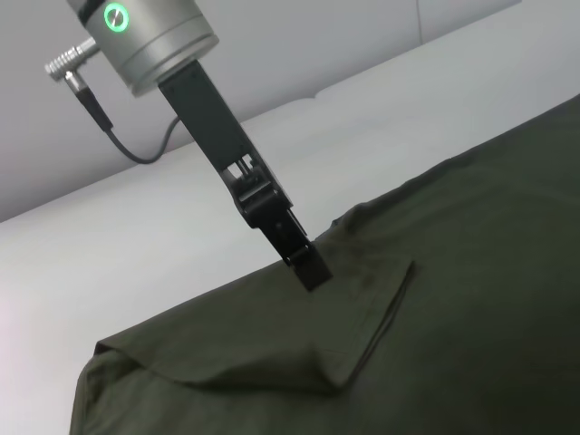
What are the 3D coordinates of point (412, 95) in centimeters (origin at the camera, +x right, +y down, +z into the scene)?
(15.9, -16.7, 74.8)

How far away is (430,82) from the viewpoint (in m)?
0.770

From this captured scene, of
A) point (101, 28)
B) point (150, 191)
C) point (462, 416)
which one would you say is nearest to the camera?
point (101, 28)

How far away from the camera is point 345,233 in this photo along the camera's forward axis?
502mm

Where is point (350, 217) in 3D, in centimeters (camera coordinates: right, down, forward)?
(5.2, -0.2, 51.7)

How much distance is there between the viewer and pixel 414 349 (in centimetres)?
37.5

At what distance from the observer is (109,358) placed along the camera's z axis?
43.5 cm

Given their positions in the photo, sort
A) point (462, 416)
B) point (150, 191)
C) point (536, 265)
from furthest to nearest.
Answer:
point (150, 191)
point (536, 265)
point (462, 416)

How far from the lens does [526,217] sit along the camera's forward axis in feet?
1.524

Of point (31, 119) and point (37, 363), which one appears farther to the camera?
point (31, 119)

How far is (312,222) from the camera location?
54.2cm

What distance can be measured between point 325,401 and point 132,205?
0.409m

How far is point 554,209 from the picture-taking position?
464mm

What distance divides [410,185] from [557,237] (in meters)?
0.154

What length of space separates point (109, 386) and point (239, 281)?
13.3 centimetres

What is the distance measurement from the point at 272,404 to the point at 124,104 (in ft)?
1.749

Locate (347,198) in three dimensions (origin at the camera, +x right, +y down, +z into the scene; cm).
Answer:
(5.4, -2.2, 56.5)

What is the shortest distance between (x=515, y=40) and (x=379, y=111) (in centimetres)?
26.2

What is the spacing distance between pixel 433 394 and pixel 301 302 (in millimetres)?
134

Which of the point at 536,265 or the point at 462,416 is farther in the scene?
the point at 536,265

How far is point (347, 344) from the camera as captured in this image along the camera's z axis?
0.392m

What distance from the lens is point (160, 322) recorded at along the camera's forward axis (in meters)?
0.457
